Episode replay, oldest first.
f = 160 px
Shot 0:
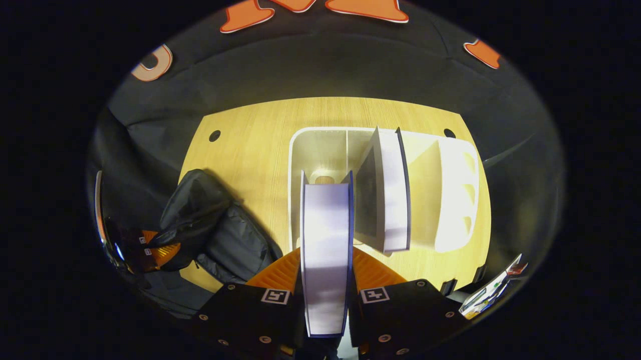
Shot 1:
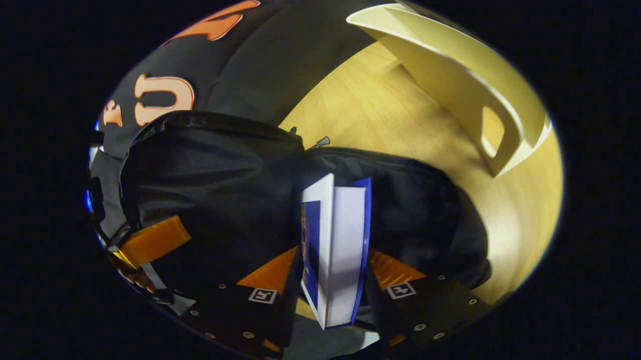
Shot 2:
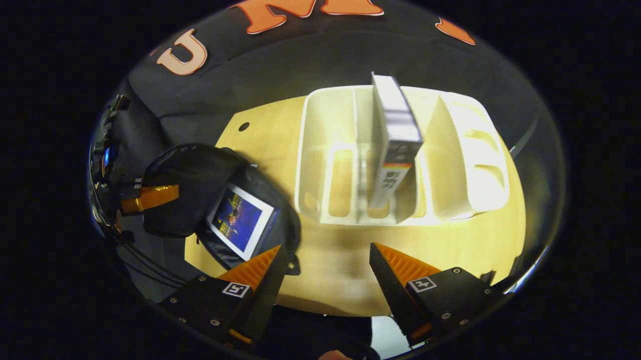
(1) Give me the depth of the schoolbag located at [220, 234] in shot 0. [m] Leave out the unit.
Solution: 0.368
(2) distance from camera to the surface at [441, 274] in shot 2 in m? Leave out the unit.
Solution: 0.061
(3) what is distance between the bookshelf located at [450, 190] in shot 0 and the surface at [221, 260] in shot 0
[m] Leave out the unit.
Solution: 0.592
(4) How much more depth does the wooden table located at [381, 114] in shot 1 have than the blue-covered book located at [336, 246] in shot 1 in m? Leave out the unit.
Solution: 0.169
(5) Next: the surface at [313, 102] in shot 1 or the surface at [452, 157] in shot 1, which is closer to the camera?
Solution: surface at [452, 157] in shot 1
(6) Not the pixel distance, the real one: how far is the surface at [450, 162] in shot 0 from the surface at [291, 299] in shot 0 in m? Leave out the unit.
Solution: 0.314
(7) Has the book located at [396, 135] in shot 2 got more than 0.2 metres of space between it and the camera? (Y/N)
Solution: N
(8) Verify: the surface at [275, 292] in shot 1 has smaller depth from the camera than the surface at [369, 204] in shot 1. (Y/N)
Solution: Y
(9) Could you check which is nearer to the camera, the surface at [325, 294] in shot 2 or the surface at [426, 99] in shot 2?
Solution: surface at [426, 99] in shot 2
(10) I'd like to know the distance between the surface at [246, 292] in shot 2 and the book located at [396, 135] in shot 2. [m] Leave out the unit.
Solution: 0.157
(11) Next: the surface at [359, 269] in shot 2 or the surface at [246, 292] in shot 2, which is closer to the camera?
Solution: surface at [246, 292] in shot 2
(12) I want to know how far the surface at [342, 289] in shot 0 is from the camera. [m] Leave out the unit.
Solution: 0.089
